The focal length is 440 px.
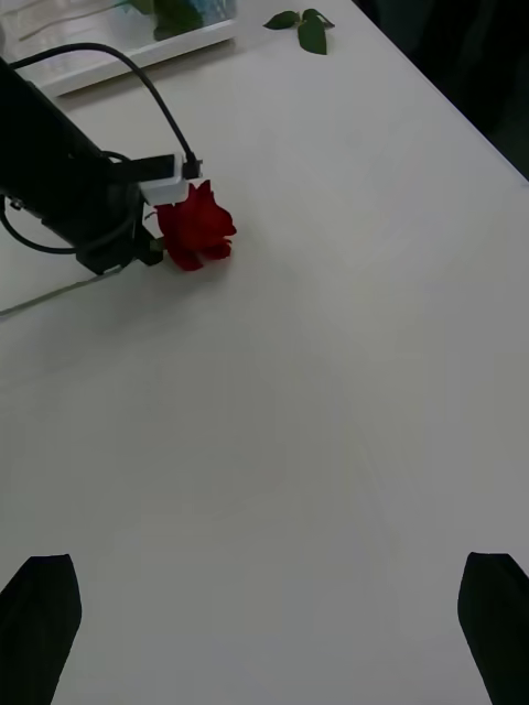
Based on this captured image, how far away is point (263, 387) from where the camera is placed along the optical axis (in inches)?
17.06

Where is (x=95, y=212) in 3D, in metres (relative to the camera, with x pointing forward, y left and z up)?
(0.398, 0.151, 0.131)

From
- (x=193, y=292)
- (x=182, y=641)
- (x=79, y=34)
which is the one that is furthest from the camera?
(x=79, y=34)

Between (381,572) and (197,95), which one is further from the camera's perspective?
(197,95)

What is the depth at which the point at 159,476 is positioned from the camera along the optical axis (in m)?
0.408

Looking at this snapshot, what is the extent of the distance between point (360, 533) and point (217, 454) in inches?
5.70

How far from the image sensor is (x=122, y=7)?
763 millimetres

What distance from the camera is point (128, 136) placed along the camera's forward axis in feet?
2.056

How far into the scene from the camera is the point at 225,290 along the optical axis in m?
0.488

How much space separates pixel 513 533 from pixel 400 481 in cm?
9.5

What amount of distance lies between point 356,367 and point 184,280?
0.220m

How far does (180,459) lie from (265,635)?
163mm

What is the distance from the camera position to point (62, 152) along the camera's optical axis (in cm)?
35.9

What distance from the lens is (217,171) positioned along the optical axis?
572mm

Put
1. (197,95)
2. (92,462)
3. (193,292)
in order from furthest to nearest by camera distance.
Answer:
(197,95) → (193,292) → (92,462)

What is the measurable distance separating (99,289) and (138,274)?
0.048 meters

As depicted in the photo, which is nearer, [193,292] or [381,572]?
[381,572]

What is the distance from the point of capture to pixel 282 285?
1.579 ft

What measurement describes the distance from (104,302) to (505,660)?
49.2cm

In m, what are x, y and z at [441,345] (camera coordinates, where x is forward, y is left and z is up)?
(0.428, -0.180, 0.009)

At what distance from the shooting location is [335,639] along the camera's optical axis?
335mm

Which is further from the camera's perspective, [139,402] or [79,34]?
[79,34]

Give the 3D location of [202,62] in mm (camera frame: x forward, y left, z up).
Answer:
(682, 90, 464)
